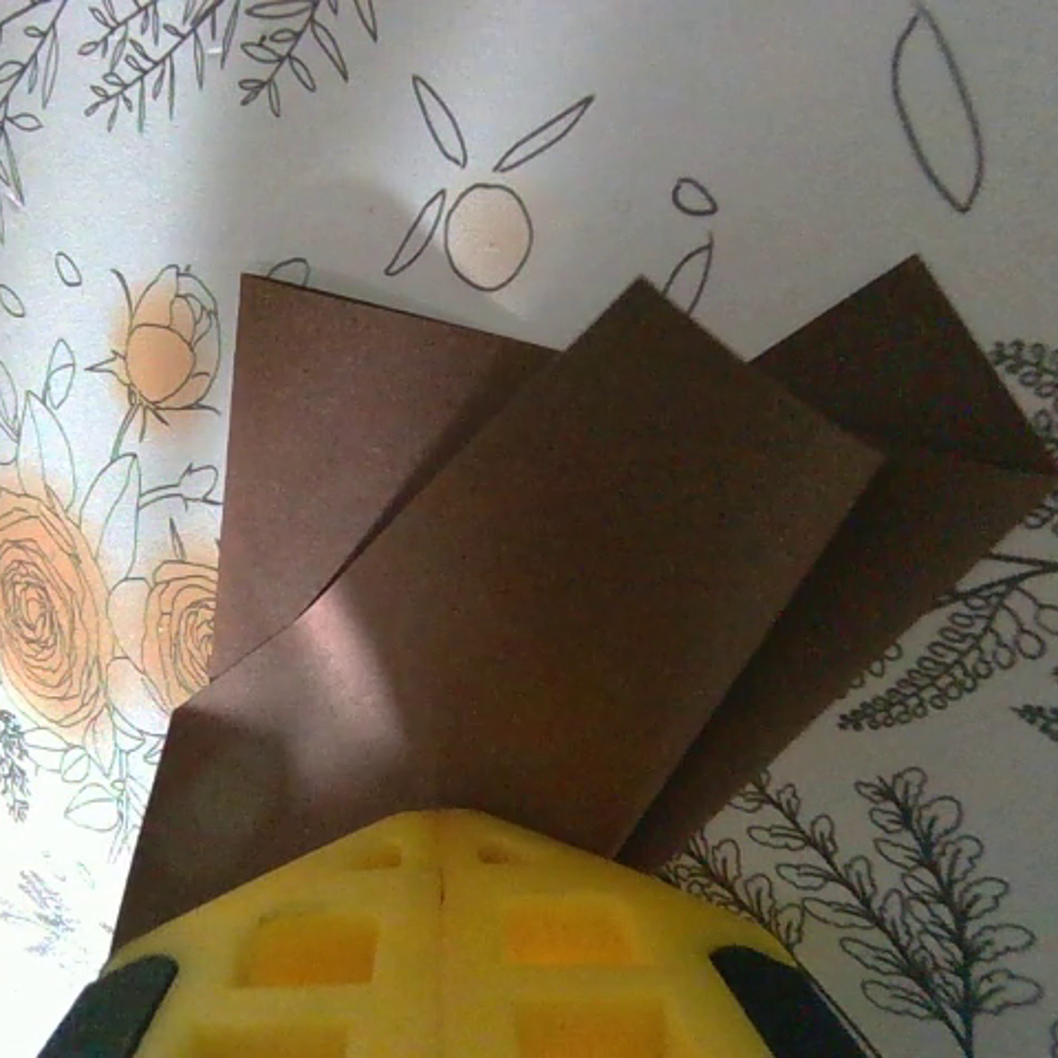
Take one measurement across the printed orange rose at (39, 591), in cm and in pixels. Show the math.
True size ≈ 3.9 cm
Edge pixels: (2, 489), (87, 721)
Size in the image = √((87 - 2)² + (721 - 489)²) = 247 px
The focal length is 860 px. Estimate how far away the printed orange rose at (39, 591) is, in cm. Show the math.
Depth = focal length · true size / size in the image = 860 · 3.9 / 247 = 13.6 cm
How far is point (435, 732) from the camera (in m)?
0.089
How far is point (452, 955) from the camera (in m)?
0.064
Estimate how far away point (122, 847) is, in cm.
13.6
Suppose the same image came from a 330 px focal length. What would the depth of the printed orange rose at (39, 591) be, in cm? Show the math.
Depth = focal length · true size / size in the image = 330 · 3.9 / 247 = 5.2 cm
